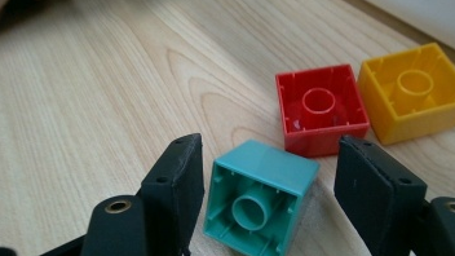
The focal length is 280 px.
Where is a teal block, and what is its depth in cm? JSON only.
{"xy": [263, 176], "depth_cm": 9.0}
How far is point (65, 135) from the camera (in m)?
0.153
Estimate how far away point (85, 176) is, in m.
0.138
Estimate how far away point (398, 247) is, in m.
0.073
